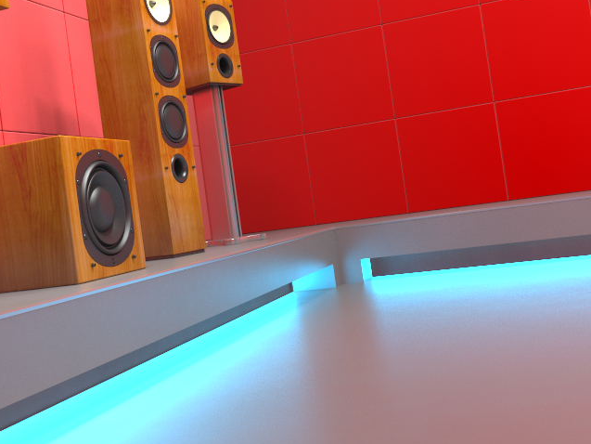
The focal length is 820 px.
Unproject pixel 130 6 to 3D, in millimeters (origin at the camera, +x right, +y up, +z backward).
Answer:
(-553, 720, -2700)

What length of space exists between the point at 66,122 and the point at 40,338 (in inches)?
70.4

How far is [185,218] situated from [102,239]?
0.73 meters

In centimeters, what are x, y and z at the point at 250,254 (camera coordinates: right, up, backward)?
(-14, -10, -257)

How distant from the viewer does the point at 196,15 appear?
10.5 feet

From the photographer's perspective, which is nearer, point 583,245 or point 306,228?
point 583,245

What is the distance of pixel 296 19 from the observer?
4.46 metres

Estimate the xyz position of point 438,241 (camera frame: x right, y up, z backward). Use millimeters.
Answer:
(597, -82, -3517)

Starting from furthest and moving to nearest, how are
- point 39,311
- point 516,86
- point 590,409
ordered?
point 516,86, point 39,311, point 590,409

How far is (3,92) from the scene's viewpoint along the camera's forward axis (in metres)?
2.73

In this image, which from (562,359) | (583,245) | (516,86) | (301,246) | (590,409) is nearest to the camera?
(590,409)

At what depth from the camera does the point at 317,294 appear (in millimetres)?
3351

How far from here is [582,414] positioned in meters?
1.27

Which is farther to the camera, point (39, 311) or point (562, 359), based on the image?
point (562, 359)

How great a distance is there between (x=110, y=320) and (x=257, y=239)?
164 centimetres

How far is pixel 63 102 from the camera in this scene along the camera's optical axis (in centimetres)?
309

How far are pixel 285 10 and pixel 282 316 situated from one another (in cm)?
221

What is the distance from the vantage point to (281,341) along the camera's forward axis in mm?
2300

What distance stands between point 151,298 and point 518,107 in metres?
2.79

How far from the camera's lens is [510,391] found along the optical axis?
1.46 m

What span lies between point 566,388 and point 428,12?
10.3ft

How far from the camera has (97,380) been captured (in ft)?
6.59

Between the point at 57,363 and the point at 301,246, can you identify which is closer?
the point at 57,363
